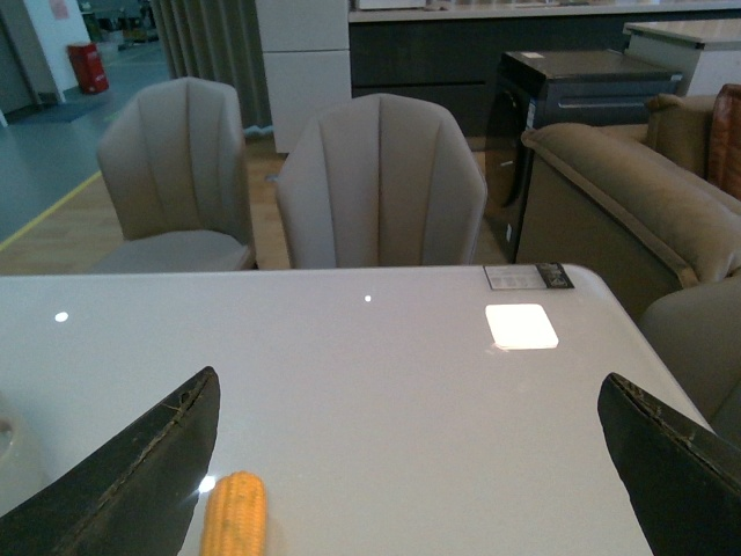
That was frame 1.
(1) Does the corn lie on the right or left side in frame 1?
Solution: left
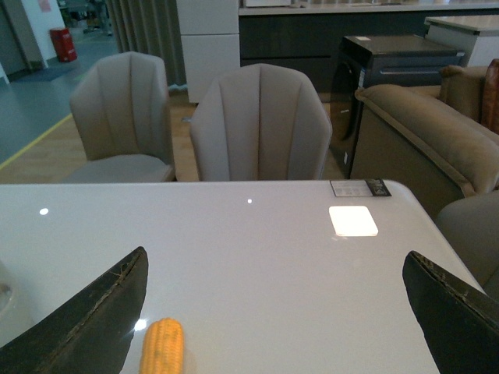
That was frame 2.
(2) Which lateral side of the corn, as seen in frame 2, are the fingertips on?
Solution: right
